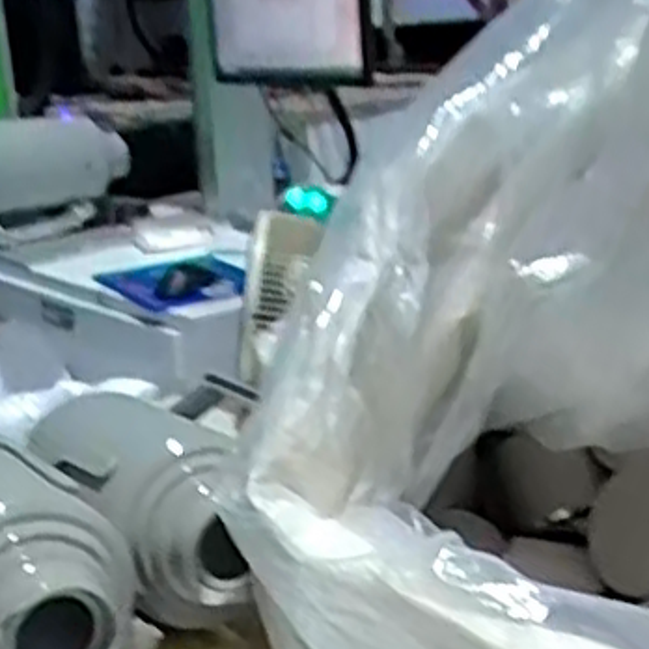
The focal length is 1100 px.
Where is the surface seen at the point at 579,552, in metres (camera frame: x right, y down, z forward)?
(0.200, 0.179, 0.856)

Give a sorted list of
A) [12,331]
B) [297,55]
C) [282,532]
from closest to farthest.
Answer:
[282,532], [297,55], [12,331]

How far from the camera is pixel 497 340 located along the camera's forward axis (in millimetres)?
767

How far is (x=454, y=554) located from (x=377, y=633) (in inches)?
2.57

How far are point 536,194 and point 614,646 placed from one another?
0.344 metres

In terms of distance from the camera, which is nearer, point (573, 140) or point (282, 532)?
point (282, 532)

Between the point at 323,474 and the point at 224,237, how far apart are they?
137.5 cm

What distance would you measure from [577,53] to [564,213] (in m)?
0.116

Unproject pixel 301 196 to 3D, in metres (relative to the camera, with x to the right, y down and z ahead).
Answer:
(-0.045, -0.244, 2.142)

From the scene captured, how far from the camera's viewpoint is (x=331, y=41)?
1.792 meters

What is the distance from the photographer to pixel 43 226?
2085 millimetres

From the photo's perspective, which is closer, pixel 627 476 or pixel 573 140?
pixel 573 140

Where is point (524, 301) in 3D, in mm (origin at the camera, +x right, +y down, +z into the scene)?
(133, -15, 739)

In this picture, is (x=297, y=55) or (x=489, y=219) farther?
(x=297, y=55)

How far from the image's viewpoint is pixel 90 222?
212.0 cm

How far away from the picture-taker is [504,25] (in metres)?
0.915

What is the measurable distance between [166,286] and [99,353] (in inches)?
8.55

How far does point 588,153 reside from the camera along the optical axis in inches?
29.74

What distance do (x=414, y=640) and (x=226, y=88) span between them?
165.0 centimetres

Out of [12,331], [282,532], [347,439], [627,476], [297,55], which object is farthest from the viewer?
[12,331]

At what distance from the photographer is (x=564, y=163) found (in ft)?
2.540

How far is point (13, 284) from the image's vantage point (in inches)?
75.49

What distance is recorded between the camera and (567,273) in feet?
2.333
